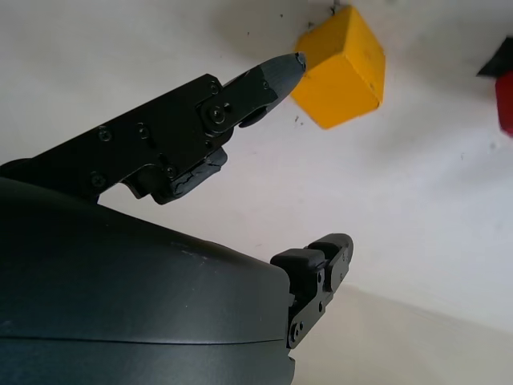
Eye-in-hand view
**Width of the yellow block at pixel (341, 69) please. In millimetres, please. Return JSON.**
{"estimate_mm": 70}

